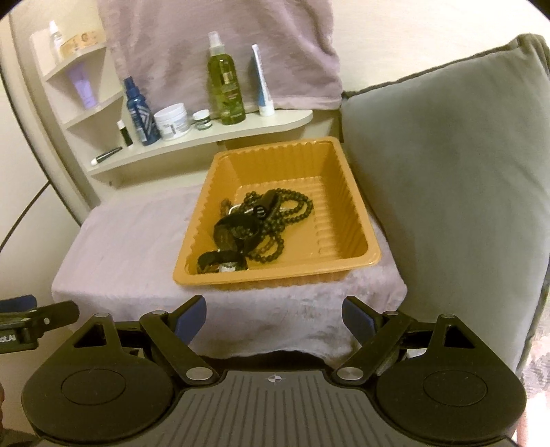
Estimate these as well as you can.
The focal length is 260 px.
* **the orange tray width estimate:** 21.5 cm
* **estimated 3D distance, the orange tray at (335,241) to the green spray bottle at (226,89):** 31.1 cm
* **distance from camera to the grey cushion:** 21.2 cm
